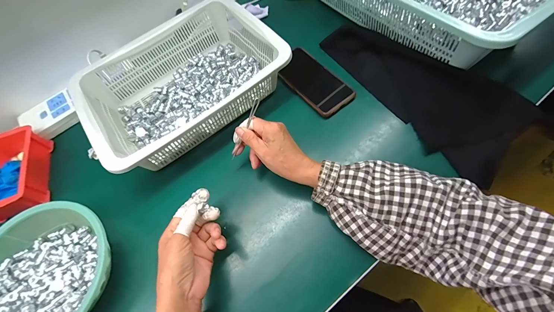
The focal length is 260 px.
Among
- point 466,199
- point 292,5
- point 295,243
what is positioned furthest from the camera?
point 292,5

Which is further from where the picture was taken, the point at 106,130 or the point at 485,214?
the point at 106,130

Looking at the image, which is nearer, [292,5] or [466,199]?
[466,199]

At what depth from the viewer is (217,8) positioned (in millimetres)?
529

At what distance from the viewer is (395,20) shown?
46.2cm

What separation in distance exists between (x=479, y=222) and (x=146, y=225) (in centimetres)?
46.6

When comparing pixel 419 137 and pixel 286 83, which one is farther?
pixel 286 83

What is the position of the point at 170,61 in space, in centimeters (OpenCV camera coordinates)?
(-22.9, -20.3, 56.2)

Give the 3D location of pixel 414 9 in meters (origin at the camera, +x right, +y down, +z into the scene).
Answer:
(0.205, -0.218, 0.390)

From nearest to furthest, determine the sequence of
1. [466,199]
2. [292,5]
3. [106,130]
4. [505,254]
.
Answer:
1. [505,254]
2. [466,199]
3. [106,130]
4. [292,5]

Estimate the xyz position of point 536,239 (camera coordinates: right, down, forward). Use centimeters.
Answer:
(25.5, 8.2, 25.7)

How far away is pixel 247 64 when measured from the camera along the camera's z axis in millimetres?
509

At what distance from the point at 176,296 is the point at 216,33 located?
491mm

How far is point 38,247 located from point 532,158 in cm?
158.9

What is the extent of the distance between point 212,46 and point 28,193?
41.8 cm

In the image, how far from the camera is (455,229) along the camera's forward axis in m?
0.295

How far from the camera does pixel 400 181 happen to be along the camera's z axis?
324 mm

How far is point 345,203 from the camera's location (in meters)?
0.339

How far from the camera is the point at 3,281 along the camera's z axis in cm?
36.2

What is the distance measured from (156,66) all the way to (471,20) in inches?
23.29

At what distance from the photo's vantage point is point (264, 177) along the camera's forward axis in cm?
41.6

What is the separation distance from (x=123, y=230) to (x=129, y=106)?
0.766 feet

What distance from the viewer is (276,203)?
39.9 cm
